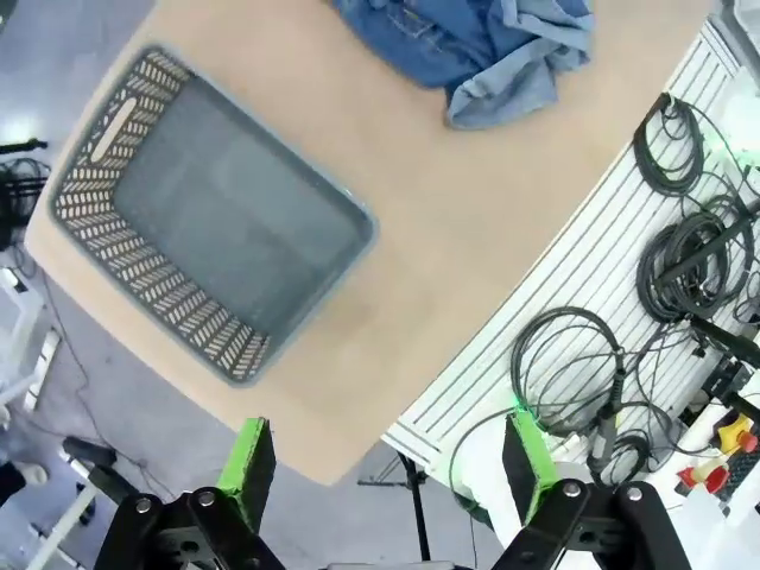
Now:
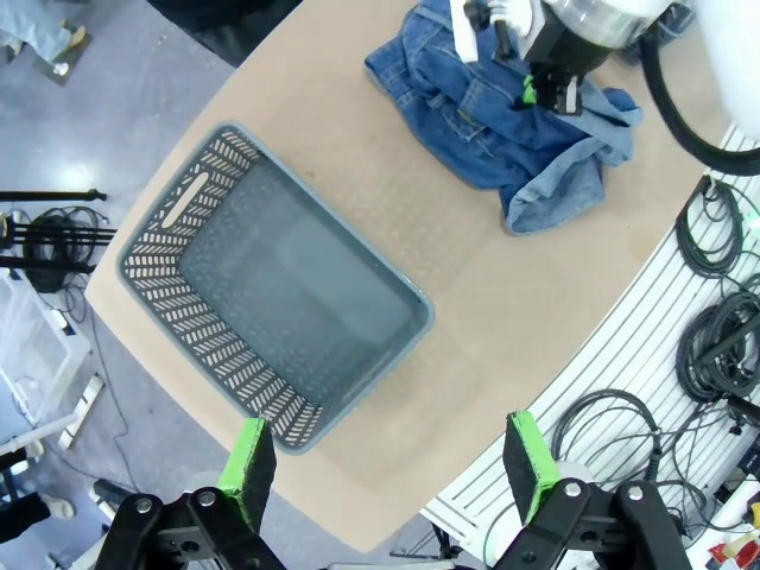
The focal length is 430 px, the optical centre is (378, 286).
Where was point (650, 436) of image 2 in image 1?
[612, 356]
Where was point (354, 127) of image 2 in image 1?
[289, 40]
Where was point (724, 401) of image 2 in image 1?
[687, 322]
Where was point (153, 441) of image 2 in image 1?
[114, 389]
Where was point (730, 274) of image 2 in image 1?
[691, 194]
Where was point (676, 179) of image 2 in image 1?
[635, 93]
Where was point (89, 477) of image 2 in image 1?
[57, 437]
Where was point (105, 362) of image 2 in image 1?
[59, 315]
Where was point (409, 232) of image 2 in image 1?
[350, 145]
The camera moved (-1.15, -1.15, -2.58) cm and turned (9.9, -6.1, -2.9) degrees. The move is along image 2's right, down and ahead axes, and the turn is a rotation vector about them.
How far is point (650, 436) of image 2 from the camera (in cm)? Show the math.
In image 1: (612, 356)
Lens distortion: too large to triangulate
Depth ≈ 64.5 cm
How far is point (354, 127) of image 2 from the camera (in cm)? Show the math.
In image 1: (289, 40)
Lens distortion: too large to triangulate
Depth ≈ 51.8 cm
